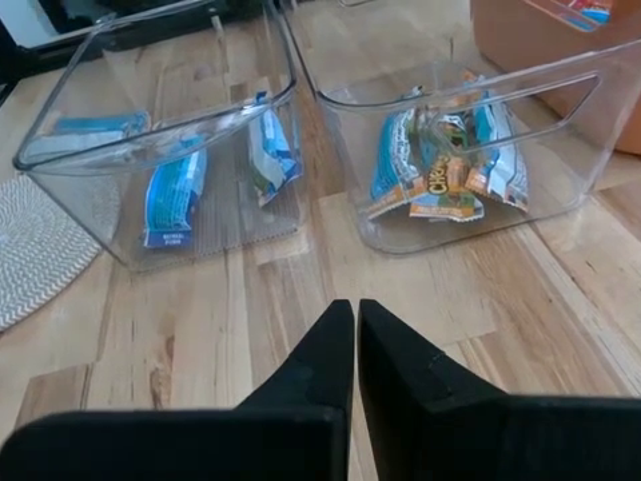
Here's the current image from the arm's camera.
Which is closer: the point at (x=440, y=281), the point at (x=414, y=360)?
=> point at (x=414, y=360)
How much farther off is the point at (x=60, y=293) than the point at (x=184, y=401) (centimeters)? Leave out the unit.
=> 7.3
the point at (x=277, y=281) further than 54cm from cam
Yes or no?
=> no
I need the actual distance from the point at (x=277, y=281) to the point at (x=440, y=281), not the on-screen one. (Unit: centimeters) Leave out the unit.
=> 9.5
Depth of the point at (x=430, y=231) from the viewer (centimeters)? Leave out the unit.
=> 26.4
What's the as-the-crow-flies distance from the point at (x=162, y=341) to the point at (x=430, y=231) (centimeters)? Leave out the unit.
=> 17.1
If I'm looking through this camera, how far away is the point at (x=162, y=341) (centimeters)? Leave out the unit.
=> 24.7
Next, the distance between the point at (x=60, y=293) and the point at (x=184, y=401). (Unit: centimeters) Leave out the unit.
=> 14.0
